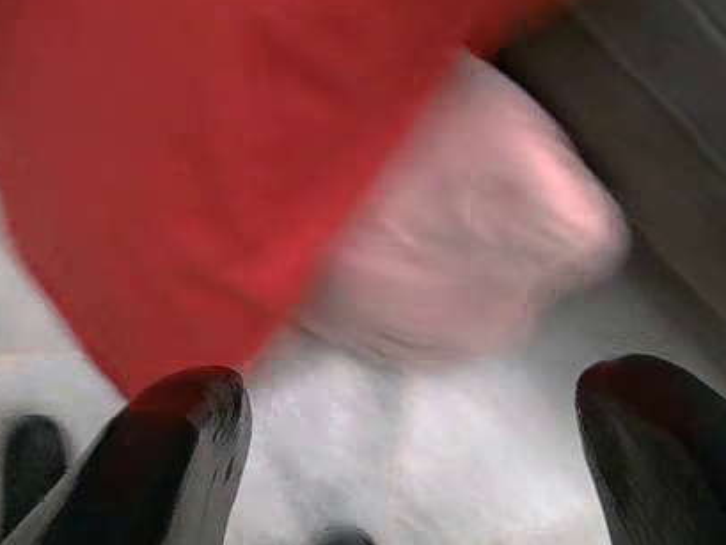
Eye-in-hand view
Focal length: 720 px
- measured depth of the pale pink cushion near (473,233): 14.8 inches
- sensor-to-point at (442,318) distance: 17.7 inches
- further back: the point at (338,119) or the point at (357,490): the point at (357,490)
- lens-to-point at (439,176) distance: 14.6 inches
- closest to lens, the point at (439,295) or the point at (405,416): the point at (439,295)
